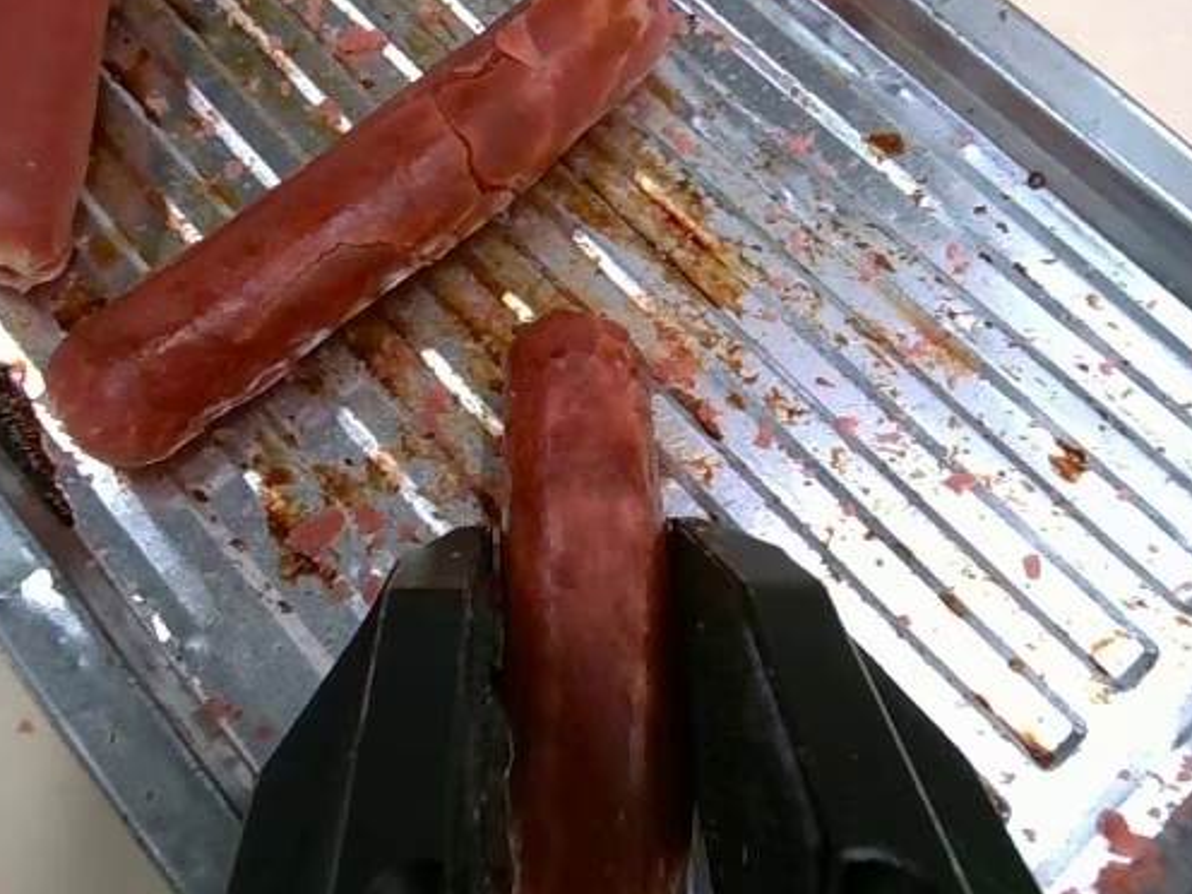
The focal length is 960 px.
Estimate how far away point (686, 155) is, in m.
0.133
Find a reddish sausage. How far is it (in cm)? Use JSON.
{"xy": [602, 808], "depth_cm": 8.0}
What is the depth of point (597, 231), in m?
0.128
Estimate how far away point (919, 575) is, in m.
0.116
